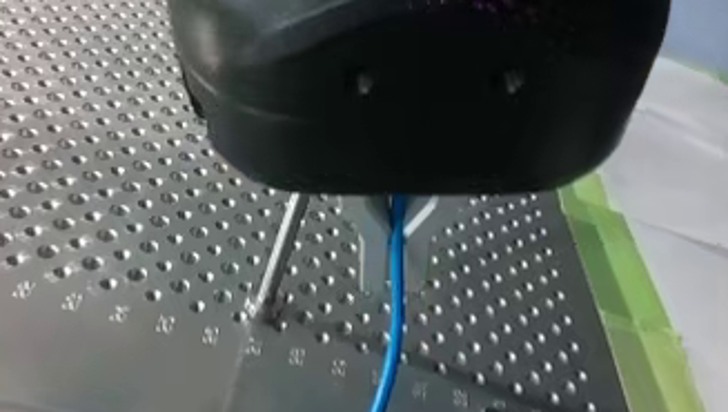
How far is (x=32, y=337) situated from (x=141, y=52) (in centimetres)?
24.9

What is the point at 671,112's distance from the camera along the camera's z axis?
73.9 centimetres

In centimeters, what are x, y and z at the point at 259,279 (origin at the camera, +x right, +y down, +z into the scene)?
(-5.2, 3.6, 33.1)

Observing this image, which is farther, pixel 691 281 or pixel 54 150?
pixel 691 281

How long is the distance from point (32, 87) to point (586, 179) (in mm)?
392

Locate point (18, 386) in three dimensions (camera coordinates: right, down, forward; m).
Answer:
(-0.129, 0.068, 0.247)

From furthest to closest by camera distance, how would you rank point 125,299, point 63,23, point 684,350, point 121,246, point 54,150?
point 63,23, point 684,350, point 54,150, point 121,246, point 125,299

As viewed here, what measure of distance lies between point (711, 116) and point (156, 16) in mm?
609

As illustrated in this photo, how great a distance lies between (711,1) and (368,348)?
90.2 centimetres

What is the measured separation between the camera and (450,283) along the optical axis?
37.8 centimetres

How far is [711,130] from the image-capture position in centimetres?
74.7

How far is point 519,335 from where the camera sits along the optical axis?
363 millimetres

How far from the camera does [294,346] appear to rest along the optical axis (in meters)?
0.306

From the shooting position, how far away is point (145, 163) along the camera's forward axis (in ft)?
1.218

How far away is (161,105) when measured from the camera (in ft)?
1.371

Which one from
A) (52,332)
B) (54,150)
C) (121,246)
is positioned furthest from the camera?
(54,150)

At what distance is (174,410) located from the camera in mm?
260

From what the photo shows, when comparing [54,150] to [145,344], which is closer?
[145,344]

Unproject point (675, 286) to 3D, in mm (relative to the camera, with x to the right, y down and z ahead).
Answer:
(205, 53, 452)

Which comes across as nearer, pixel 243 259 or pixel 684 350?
pixel 243 259

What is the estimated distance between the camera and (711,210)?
57.3cm

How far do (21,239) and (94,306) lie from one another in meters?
0.050

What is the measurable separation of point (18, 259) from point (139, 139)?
113 millimetres
